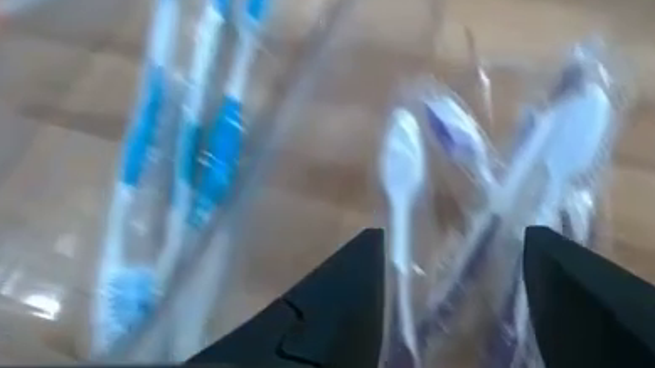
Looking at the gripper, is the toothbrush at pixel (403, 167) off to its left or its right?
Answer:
left
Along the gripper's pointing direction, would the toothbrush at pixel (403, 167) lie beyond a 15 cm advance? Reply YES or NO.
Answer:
NO
